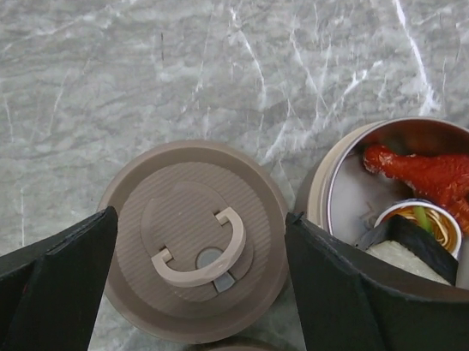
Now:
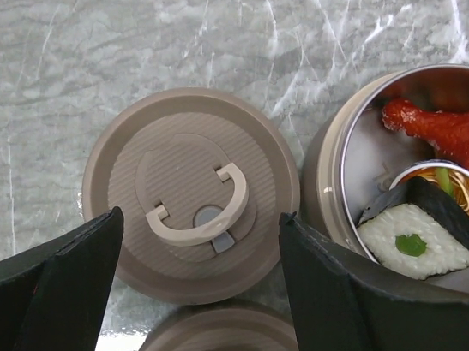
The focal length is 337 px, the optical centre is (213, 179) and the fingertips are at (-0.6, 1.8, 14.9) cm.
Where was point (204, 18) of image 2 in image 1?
[200, 77]
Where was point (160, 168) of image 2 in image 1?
[164, 214]
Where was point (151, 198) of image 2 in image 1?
[155, 242]
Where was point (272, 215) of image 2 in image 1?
[268, 254]
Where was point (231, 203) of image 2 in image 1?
[231, 245]
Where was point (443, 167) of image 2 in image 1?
[420, 206]
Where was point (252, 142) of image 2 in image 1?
[247, 187]
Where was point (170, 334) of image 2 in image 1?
out of view
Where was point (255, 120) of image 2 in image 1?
[249, 167]
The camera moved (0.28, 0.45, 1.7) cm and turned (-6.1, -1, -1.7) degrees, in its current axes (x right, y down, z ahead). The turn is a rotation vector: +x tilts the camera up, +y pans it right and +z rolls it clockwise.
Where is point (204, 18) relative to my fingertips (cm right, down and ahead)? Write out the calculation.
Match in image 1: (200, 77)
Lens distortion: small
Without the rotation = (200, 77) rotated by (6.1, 1, 1.7) degrees = (209, 36)
Shift in y = 36 - 18 = 18 px
Pixels from centre = 36 - 179 = -143 px
Depth = (focal length * move down - pixels from centre * move ahead) / shift = (337 * 0.45 - (-143) * 1.7) / 18 = (151.65 - (-243.1)) / 18 = 394.75 / 18 = 21.9 cm
Right of the camera = (x - centre x) * depth / focal length = (204 - 213) * 21.9 / 337 = -0.6 cm
Down from the camera = (y - centre y) * depth / focal length = (18 - 179) * 21.9 / 337 = -10.5 cm
From the fingertips = (right, down, depth) - fingertips = (-0.6, -10.5, 21.9) - (-0.6, 1.8, 14.9) = (0.0, -12.3, 7.0) cm
Would the fingertips close on that exact spot? no
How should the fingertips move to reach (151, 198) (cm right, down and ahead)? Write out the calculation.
Match in image 1: (155, 242)
Lens distortion: small
Without the rotation = (155, 242) rotated by (6.1, 1, 1.7) degrees = (161, 204)
Shift in x = 161 - 151 = 10 px
Pixels from centre = 161 - 213 = -52 px
Depth = (focal length * move right - pixels from centre * move ahead) / shift = (337 * 0.28 - (-52) * 1.7) / 10 = (94.36 - (-88.4)) / 10 = 182.76 / 10 = 18.3 cm
Right of the camera = (x - centre x) * depth / focal length = (151 - 213) * 18.3 / 337 = -3.4 cm
Down from the camera = (y - centre y) * depth / focal length = (198 - 179) * 18.3 / 337 = 1.0 cm
From the fingertips = (right, down, depth) - fingertips = (-3.4, 1.0, 18.3) - (-0.6, 1.8, 14.9) = (-2.8, -0.8, 3.4) cm
Would the fingertips close on that exact spot? no
